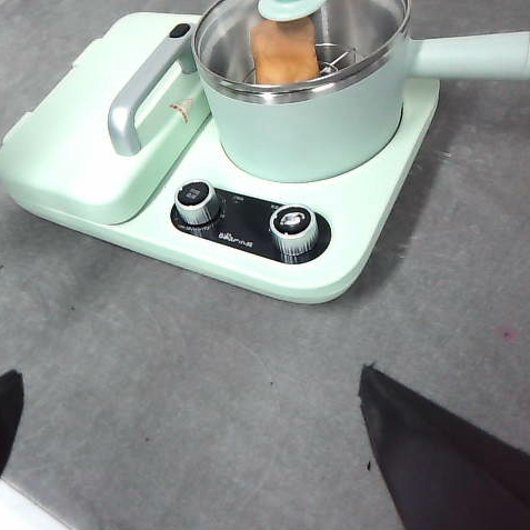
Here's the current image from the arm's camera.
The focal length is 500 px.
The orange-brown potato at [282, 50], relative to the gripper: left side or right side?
right

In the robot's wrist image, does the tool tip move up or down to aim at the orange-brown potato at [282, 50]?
up

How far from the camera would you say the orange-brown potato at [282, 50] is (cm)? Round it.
37 cm

